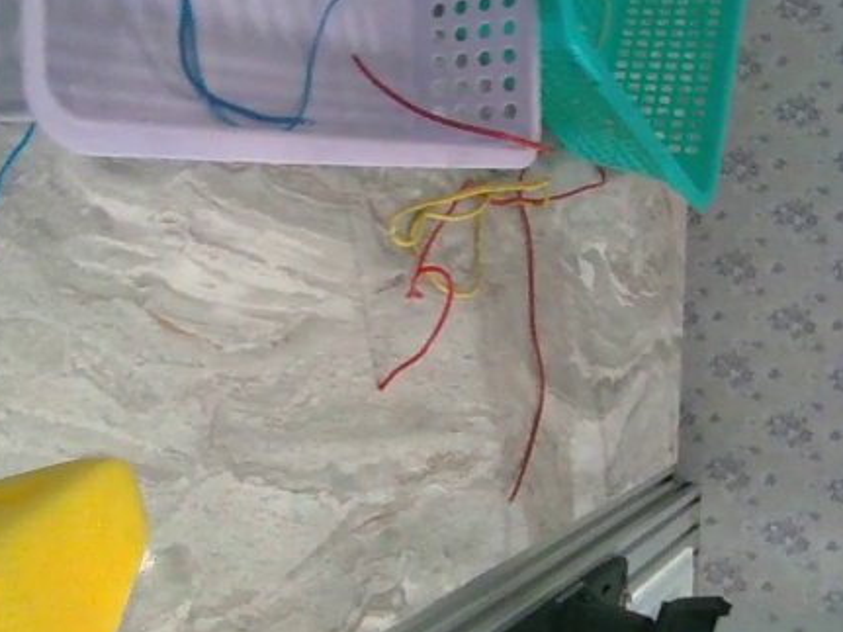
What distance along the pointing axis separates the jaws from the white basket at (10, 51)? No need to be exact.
About 134 mm
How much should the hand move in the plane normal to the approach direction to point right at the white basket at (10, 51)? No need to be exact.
139 mm to the left and 23 mm up
